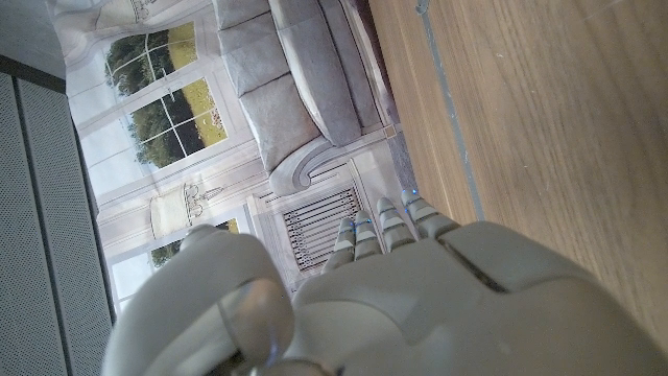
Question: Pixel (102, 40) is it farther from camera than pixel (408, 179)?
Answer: yes

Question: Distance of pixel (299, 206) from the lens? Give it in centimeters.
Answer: about 56.8 centimetres

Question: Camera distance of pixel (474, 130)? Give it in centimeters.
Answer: about 25.2 centimetres

